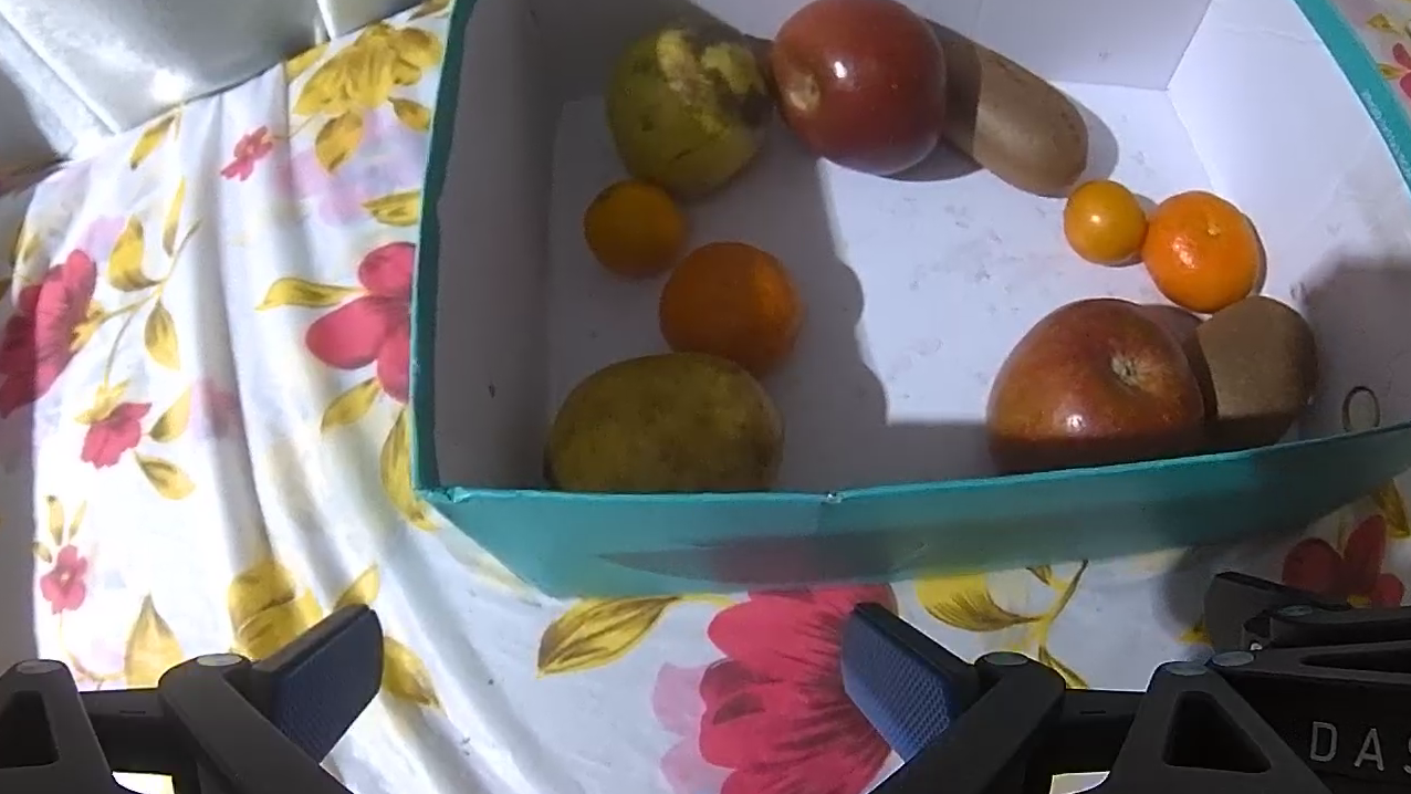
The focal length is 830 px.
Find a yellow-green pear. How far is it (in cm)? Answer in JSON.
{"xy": [662, 424], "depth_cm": 20.6}
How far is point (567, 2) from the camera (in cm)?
27.3
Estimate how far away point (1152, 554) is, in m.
0.221
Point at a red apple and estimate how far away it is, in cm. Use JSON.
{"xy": [1091, 389], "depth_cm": 19.4}
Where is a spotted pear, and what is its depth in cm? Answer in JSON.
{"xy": [687, 108], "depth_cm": 25.2}
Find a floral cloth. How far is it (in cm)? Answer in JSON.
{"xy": [85, 350], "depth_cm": 32.0}
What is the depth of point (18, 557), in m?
0.286
